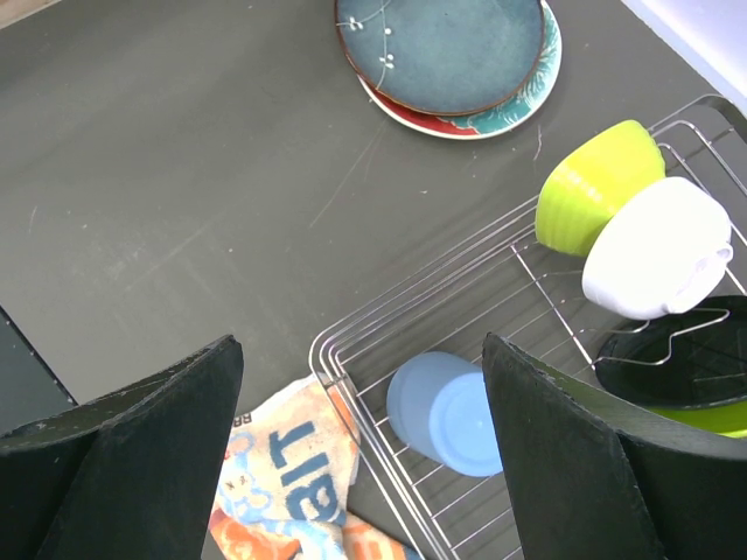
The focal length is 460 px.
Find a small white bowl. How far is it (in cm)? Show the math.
Pixel: (662, 253)
Opposite edges: (618, 312), (707, 195)
Span in pixels = sqrt((707 - 618)^2 + (312 - 195)^2) = 147 px
Actual span: about 9.9 cm
Distance = focal length * actual span / span in pixels = 460 * 9.9 / 147 = 31.0 cm
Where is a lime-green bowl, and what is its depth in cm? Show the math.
Pixel: (592, 183)
Opposite edges: (565, 158), (617, 210)
Span in pixels = sqrt((617 - 565)^2 + (210 - 158)^2) = 74 px
Actual span: about 5.1 cm
Distance = focal length * actual span / span in pixels = 460 * 5.1 / 74 = 31.7 cm
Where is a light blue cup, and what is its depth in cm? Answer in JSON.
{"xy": [437, 397], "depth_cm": 27.0}
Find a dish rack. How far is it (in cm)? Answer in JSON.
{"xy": [502, 285], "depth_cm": 44.4}
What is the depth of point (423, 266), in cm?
44.4
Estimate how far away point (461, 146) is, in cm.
46.8
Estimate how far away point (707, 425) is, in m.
0.30
